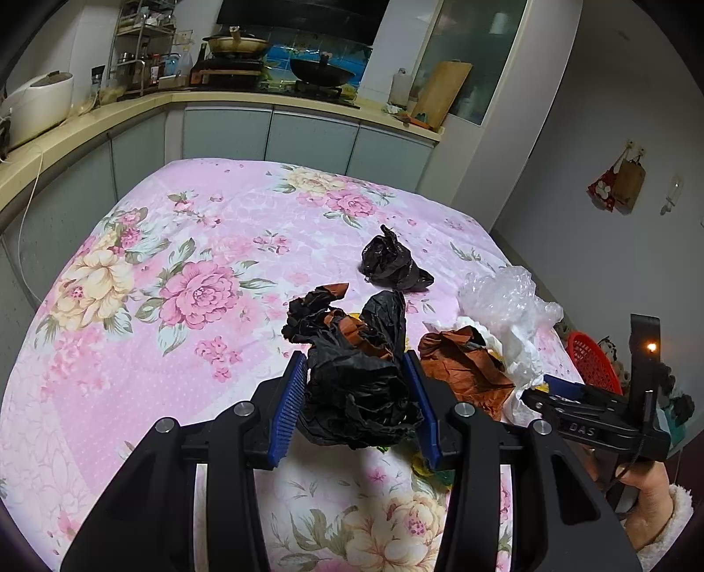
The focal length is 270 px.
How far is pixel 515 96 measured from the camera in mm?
702

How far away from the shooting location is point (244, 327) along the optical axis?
0.206m

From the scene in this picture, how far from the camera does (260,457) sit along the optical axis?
6.1 centimetres

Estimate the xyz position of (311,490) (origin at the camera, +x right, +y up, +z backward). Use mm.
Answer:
(-24, -120, -131)

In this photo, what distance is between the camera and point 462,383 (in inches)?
7.28

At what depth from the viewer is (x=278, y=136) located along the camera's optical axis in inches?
36.69

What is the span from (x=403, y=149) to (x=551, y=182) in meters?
1.599

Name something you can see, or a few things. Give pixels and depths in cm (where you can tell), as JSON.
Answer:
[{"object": "rice cooker", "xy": [40, 104]}, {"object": "small black bag", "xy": [392, 262], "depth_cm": 26.7}, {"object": "floral tablecloth", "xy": [176, 273], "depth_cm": 21.9}, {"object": "kitchen counter", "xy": [110, 119]}]

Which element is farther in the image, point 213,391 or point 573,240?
point 573,240

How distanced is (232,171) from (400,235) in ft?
0.923

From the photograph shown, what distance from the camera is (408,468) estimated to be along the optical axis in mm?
157

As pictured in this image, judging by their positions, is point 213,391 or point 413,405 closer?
point 413,405

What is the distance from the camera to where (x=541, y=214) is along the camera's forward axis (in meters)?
1.848

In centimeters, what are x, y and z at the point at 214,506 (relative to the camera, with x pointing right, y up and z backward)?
(-3.0, -4.7, -3.9)

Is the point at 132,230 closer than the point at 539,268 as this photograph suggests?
Yes

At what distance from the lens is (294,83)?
1106 mm

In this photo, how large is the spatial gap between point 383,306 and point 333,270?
17.2cm

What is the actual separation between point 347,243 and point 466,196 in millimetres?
921
